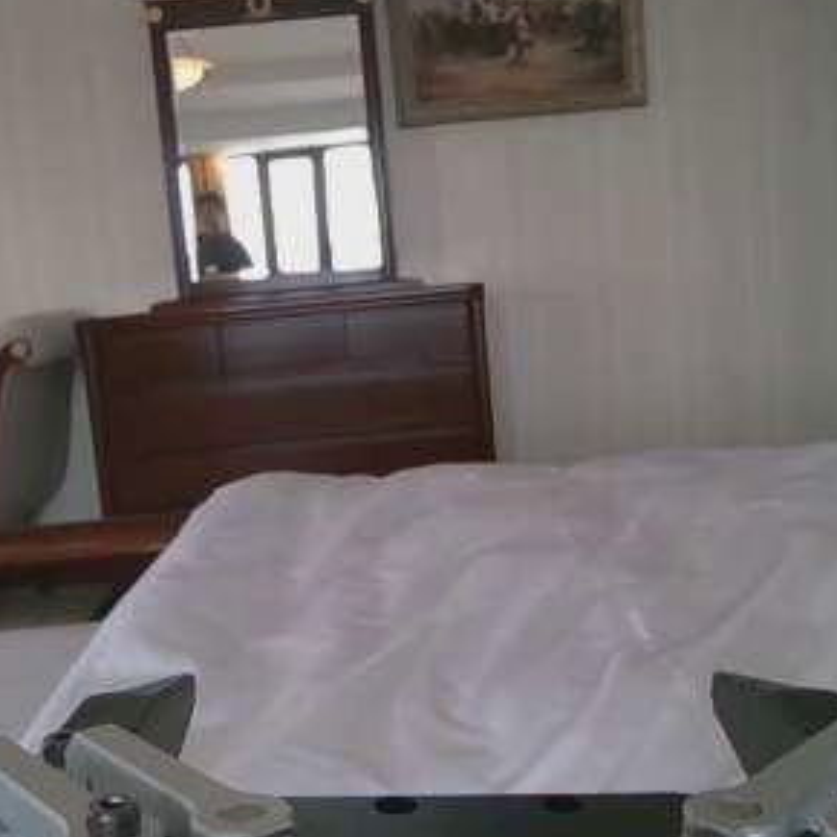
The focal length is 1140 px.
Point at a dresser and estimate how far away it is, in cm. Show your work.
Position in the image: (353, 379)
Edge pixels: (93, 416), (482, 367)
Size in the image = √((482 - 93)² + (416 - 367)²) = 392 px
Actual size ≈ 112.9 cm
Depth = focal length × actual size / size in the image = 1140 × 112.9 / 392 = 328.3 cm
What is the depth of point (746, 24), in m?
3.628
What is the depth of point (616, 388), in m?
3.779
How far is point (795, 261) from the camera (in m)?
3.737
